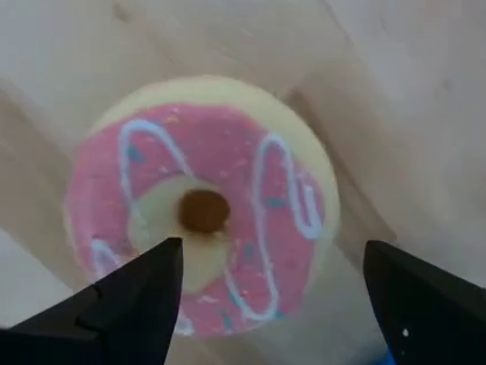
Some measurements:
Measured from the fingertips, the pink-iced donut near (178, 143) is 0.043 m away.
